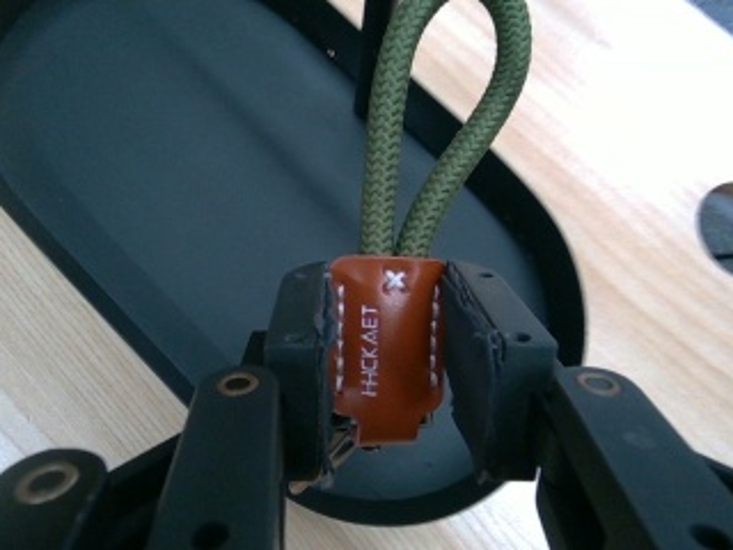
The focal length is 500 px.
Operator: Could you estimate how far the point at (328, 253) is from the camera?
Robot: about 0.219 m
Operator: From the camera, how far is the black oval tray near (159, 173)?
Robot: about 0.219 m
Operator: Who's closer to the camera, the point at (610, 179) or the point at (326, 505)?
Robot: the point at (326, 505)
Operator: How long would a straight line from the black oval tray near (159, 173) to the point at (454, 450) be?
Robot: about 0.175 m
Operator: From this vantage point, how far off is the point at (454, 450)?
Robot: about 0.207 m
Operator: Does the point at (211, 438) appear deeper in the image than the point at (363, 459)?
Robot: no
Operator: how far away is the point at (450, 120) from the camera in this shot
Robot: about 0.215 m
